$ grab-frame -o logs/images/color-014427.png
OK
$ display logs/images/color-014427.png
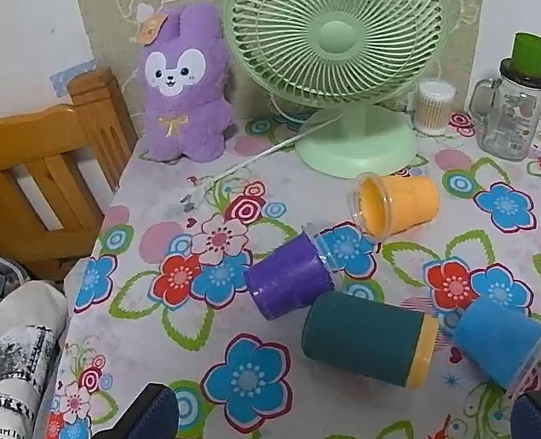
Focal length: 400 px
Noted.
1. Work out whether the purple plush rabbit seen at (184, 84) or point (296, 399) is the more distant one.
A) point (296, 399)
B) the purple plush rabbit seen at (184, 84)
B
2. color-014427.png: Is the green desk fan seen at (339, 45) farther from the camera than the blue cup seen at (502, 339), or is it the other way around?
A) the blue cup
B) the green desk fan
B
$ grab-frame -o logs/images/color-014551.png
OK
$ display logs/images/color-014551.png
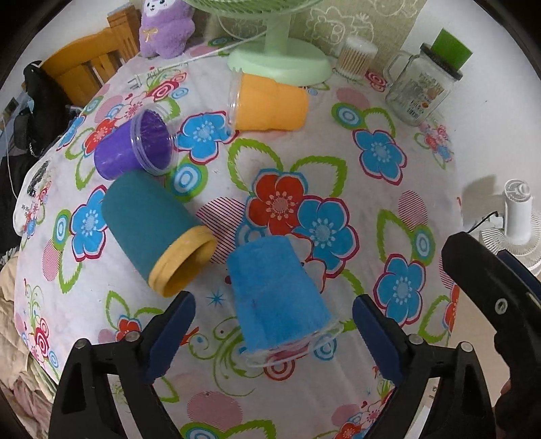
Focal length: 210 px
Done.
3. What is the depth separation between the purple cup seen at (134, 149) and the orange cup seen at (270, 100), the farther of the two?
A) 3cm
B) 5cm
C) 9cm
A
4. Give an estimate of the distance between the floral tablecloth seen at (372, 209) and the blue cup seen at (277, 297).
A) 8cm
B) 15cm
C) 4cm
B
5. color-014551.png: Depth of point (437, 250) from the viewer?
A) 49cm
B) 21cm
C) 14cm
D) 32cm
B
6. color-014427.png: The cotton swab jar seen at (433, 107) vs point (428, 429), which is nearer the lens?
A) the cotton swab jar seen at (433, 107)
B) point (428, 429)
B
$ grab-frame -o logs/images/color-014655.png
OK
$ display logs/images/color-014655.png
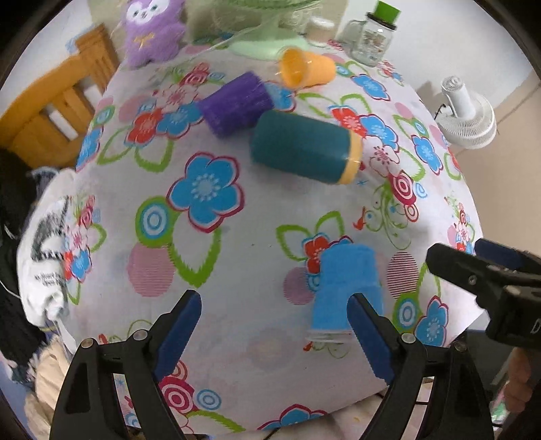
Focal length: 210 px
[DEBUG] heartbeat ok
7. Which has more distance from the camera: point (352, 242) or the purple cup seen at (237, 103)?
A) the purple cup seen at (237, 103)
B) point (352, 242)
B
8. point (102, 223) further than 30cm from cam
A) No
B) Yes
A
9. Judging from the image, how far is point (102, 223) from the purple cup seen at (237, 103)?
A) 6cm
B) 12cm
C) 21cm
C
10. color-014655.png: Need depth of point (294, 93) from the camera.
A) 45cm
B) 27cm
B
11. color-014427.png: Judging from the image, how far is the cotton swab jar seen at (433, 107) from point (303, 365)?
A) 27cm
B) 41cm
B
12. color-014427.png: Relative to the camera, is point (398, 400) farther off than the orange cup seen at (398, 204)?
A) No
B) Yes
A
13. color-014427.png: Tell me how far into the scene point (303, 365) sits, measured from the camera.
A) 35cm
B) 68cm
A
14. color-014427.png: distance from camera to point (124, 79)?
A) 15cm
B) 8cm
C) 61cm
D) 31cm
C
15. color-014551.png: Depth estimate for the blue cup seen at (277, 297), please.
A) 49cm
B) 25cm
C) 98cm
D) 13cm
D
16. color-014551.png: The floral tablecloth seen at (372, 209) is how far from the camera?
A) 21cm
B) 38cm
A
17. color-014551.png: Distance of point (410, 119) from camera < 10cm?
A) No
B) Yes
A
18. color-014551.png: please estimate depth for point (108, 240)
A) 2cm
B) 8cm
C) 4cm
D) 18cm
D
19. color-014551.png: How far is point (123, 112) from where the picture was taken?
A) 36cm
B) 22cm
B
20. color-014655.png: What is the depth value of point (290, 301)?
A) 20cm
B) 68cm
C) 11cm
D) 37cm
A
